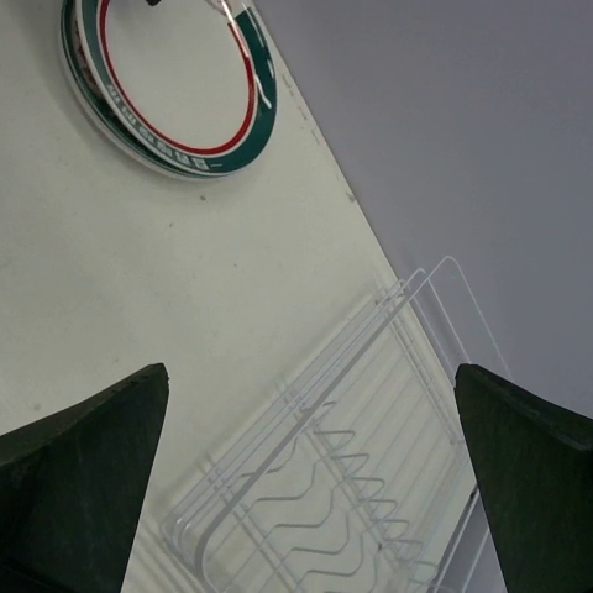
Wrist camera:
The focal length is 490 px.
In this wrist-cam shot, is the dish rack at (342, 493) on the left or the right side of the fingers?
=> right
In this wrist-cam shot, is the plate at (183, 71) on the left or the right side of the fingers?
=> left
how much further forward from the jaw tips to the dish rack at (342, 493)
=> 10.9 cm
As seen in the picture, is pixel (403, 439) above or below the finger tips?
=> below
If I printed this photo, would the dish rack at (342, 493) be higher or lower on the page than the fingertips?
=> lower
